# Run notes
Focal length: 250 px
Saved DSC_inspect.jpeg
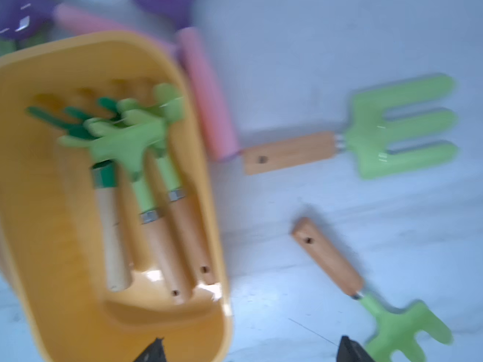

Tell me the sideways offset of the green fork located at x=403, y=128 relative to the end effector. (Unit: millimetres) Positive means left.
-127

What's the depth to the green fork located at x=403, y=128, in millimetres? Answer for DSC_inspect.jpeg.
216

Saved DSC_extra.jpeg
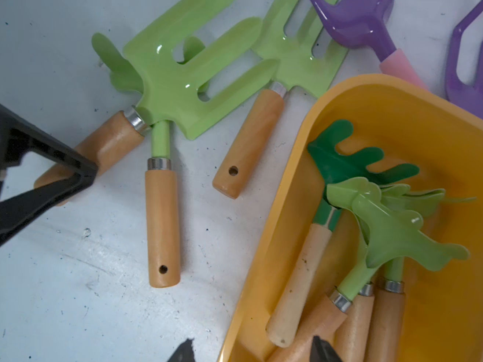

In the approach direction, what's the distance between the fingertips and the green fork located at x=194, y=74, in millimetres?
140

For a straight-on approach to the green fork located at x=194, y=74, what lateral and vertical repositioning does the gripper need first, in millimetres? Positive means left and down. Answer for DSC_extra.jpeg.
47, -93

